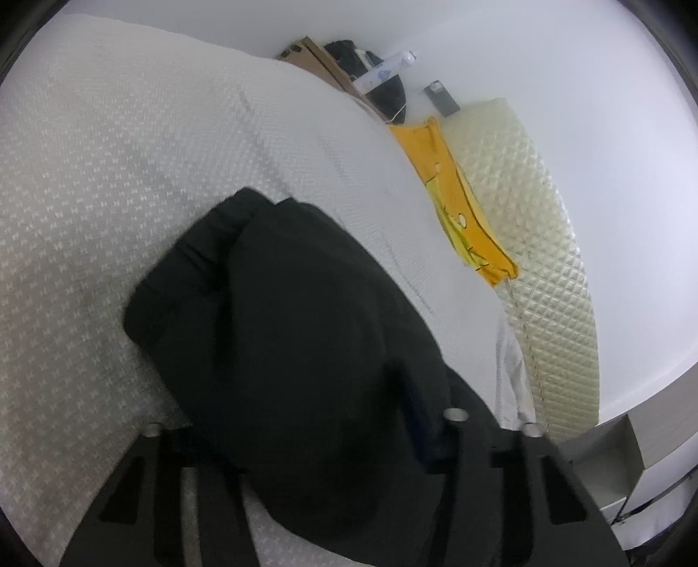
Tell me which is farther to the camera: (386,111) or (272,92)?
(386,111)

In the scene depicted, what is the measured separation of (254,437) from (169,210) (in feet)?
0.31

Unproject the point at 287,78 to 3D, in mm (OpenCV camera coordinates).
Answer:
(-71, -265, 250)

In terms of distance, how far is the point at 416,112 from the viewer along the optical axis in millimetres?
908

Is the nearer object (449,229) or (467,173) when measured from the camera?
(449,229)

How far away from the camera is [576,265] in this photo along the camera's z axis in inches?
30.65

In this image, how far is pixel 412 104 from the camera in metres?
0.90

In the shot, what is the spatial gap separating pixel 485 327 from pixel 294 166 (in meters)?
0.39

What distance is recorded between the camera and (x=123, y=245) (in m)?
0.07

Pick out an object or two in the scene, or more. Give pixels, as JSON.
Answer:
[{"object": "sleeve", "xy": [262, 305]}]

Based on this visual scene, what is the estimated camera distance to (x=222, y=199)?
120 mm

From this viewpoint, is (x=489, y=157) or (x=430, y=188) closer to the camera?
(x=430, y=188)

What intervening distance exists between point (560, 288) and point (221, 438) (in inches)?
46.69

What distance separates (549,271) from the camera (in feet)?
2.73

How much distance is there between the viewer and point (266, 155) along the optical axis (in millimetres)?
162

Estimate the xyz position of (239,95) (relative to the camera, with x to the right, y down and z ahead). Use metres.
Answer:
(-0.086, -0.161, 0.163)

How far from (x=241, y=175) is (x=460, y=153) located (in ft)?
3.08

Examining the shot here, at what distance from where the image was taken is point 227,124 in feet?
0.46
